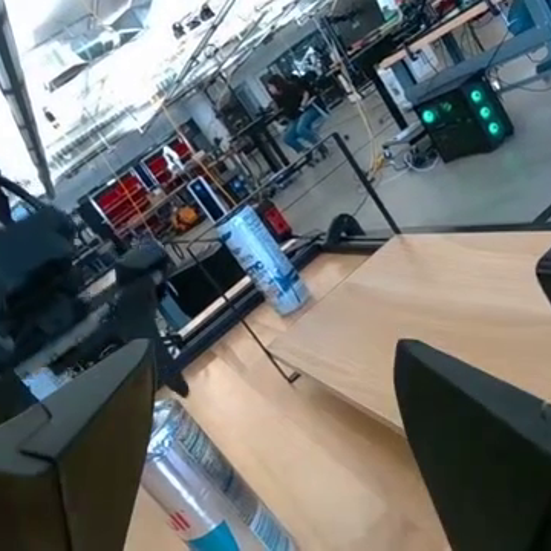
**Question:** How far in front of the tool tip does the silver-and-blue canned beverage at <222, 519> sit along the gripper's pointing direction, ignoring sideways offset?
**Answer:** 135 mm

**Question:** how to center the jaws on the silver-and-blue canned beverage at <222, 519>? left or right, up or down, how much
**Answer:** 19 mm left, 190 mm down

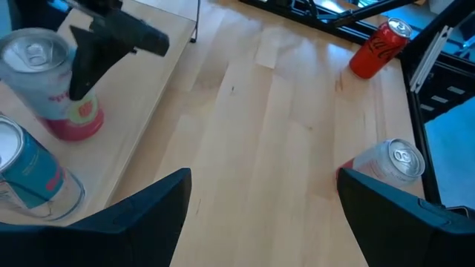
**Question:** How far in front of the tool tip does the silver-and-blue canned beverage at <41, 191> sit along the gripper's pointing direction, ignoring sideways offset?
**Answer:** 72 mm

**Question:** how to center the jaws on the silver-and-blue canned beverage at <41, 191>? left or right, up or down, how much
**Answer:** 174 mm left, 55 mm down

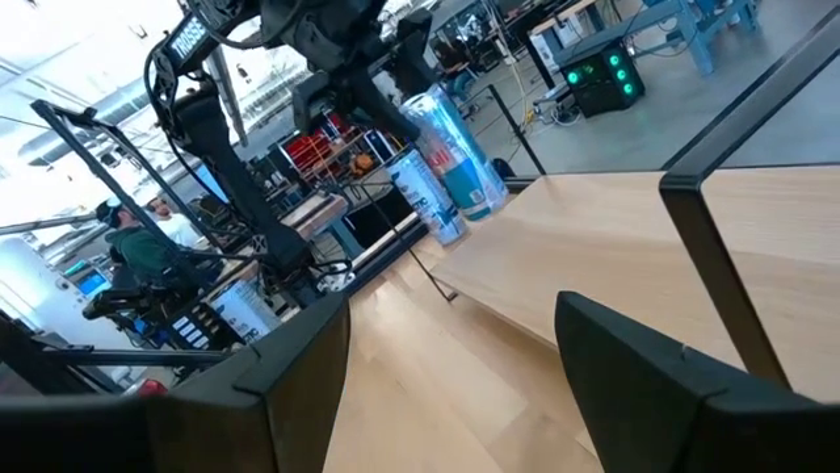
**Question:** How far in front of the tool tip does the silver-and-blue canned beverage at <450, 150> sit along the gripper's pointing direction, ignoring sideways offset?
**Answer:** 320 mm

